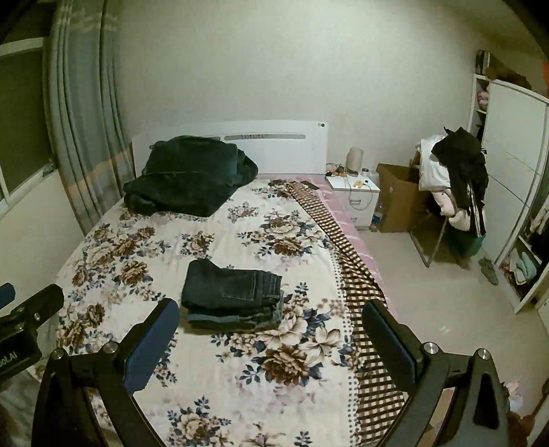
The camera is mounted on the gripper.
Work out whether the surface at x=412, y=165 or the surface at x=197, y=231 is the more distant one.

The surface at x=412, y=165

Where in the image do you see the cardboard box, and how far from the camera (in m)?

x=397, y=198, 1.7 m

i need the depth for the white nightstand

Approximately 1.8 m

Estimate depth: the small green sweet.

Not visible

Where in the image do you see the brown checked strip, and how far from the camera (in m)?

x=357, y=291, 0.8 m

